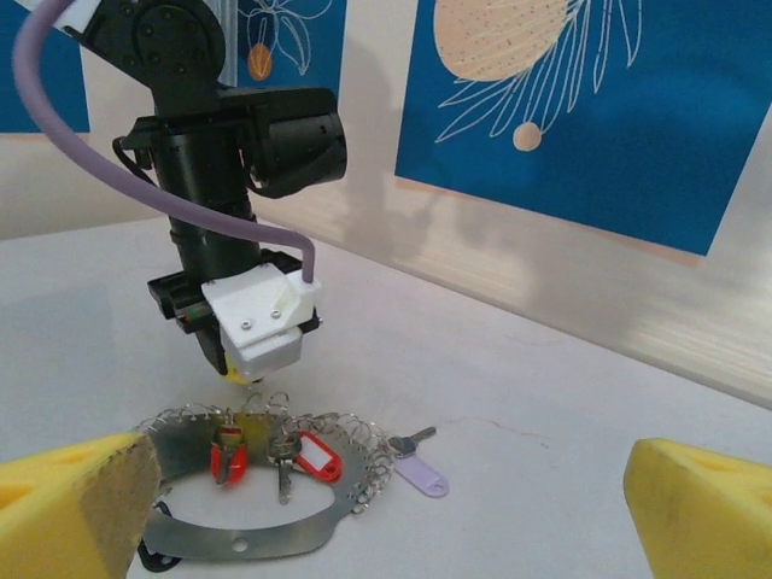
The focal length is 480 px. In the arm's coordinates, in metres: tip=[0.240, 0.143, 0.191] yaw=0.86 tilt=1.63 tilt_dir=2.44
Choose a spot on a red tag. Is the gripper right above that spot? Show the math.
Red tag: at (317, 458)
Where the gripper would land: below the picture
Offset right in the picture ≈ -0.029 m
Offset up in the picture ≈ 0.189 m
Picture right, in the arm's axes = (cos(yaw), sin(yaw)) = (cos(0.86), sin(0.86)) = (0.652, 0.758)
Picture up, in the arm's axes = (-sin(yaw), cos(yaw)) = (-0.758, 0.652)
Move = offset right × picture right + offset up × picture up = -0.029 × (0.652, 0.758) + 0.189 × (-0.758, 0.652) = (-0.162, 0.101) m
Target = tip + move = (0.240, 0.143) + (-0.162, 0.101) = (0.078, 0.244) m
Length of the move = √((-0.162)² + 0.101²) = 0.191 m
Lined up (within 0.02 m)? 0.191 ≥ 0.02, so no
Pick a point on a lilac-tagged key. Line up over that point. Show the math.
Lilac-tagged key: at (422, 475)
Where the gripper would land: below the picture
Offset right in the picture ≈ 0.047 m
Offset up in the picture ≈ 0.189 m
Picture right, in the arm's axes = (cos(yaw), sin(yaw)) = (cos(0.86), sin(0.86)) = (0.652, 0.758)
Picture up, in the arm's axes = (-sin(yaw), cos(yaw)) = (-0.758, 0.652)
Move = offset right × picture right + offset up × picture up = 0.047 × (0.652, 0.758) + 0.189 × (-0.758, 0.652) = (-0.113, 0.159) m
Target = tip + move = (0.240, 0.143) + (-0.113, 0.159) = (0.127, 0.302) m
Length of the move = √((-0.113)² + 0.159²) = 0.195 m
Lined up already (within 0.02 m)? 0.195 ≥ 0.02, so no
